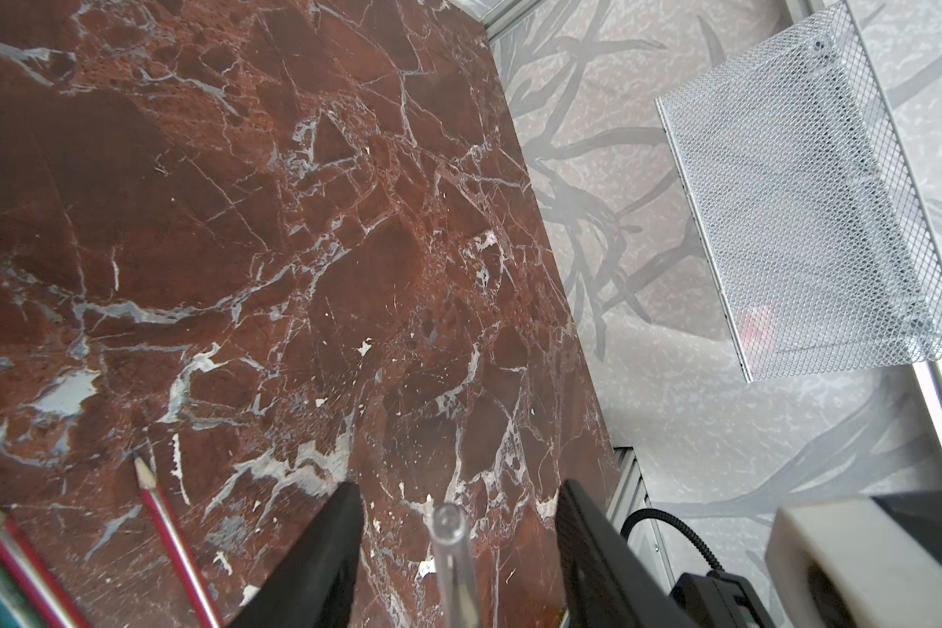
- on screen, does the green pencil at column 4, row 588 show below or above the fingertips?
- below
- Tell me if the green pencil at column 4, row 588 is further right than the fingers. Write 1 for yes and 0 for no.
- 0
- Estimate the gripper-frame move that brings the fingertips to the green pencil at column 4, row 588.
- left by 16.1 cm / down by 6.6 cm / forward by 1.4 cm
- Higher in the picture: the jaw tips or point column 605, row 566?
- the jaw tips
